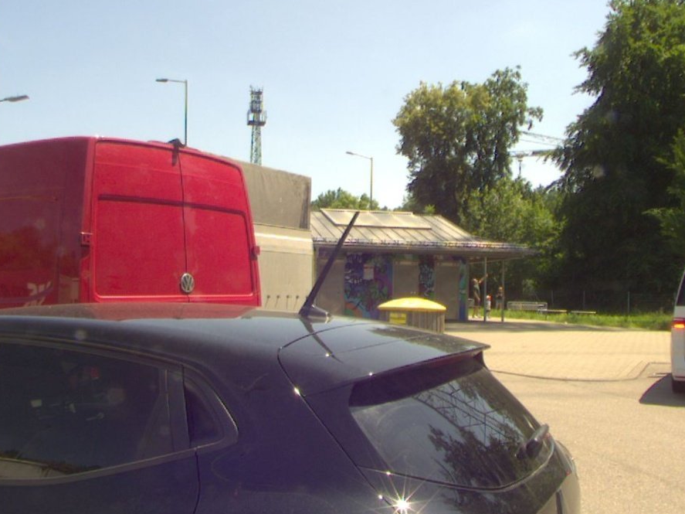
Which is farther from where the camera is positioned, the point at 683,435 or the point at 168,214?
the point at 683,435

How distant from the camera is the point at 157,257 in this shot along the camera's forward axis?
5.27m

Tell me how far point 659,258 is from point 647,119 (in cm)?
987

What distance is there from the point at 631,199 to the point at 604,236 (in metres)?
3.15

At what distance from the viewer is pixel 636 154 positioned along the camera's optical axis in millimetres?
54217

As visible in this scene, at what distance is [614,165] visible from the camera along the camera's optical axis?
1982 inches

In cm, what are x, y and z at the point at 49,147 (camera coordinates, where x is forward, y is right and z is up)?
(516, -202, 73)

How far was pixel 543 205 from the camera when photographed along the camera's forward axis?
6767 centimetres

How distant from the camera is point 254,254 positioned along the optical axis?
20.4 ft

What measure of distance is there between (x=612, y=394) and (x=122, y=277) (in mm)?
8442

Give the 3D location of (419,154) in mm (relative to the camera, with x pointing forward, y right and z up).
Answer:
(63520, 6321, 8137)

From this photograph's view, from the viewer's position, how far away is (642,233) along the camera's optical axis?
52.0m

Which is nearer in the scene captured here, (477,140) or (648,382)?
(648,382)

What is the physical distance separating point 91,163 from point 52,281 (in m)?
0.79

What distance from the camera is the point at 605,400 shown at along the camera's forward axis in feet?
34.6

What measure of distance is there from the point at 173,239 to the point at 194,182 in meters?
0.48

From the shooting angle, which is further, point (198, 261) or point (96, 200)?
point (198, 261)

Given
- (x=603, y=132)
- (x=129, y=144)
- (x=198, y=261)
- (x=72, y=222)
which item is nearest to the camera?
(x=72, y=222)

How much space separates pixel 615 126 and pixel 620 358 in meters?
37.3

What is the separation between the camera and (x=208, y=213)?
575 centimetres

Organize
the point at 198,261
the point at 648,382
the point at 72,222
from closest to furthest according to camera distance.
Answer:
the point at 72,222, the point at 198,261, the point at 648,382

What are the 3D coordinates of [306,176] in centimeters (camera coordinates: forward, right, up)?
(961, -47, 97)

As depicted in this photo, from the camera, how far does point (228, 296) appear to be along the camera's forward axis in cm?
587
